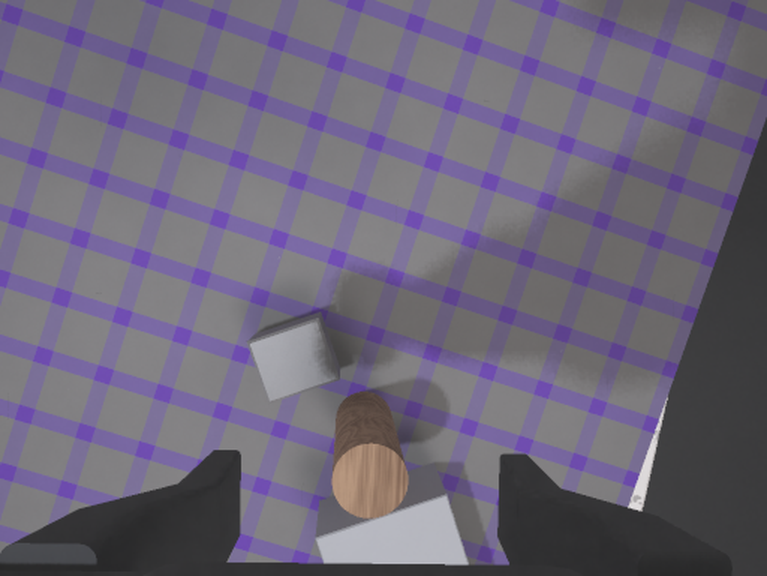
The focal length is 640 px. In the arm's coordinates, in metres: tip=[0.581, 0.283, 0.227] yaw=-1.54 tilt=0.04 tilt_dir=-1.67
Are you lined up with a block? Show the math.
Block: at (294, 357)
Going straight down, the gripper lands at: (358, 373)
Offset right in the picture ≈ -0.030 m
Offset up in the picture ≈ 0.013 m
Picture right, in the arm's axes = (cos(yaw), sin(yaw)) = (cos(-1.54), sin(-1.54)) = (0.031, -1.000)
Picture up, in the arm's axes = (-sin(yaw), cos(yaw)) = (1.000, 0.031)
Move = offset right * picture right + offset up * picture up = -0.030 * (0.031, -1.000) + 0.013 * (1.000, 0.031) = (0.012, 0.030) m
Goal = tip + move = (0.581, 0.283) + (0.012, 0.030) = (0.593, 0.313) m
Distance to move = sqrt(0.012^2 + 0.030^2) = 0.032 m
Lined up (within 0.02 m)? 0.032 >= 0.02, so no
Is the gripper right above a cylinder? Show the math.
Cylinder: at (367, 458)
Going straight down, the gripper lands at: (358, 373)
Offset right in the picture ≈ 0.003 m
Offset up in the picture ≈ -0.015 m
Picture right, in the arm's axes = (cos(yaw), sin(yaw)) = (cos(-1.54), sin(-1.54)) = (0.031, -1.000)
Picture up, in the arm's axes = (-sin(yaw), cos(yaw)) = (1.000, 0.031)
Move = offset right * picture right + offset up * picture up = 0.003 * (0.031, -1.000) + (-0.015) * (1.000, 0.031) = (-0.015, -0.003) m
Goal = tip + move = (0.581, 0.283) + (-0.015, -0.003) = (0.566, 0.280) m
Distance to move = sqrt((-0.015)^2 + (-0.003)^2) = 0.015 m
Lined up (within 0.02 m)? 0.015 < 0.02, so yes
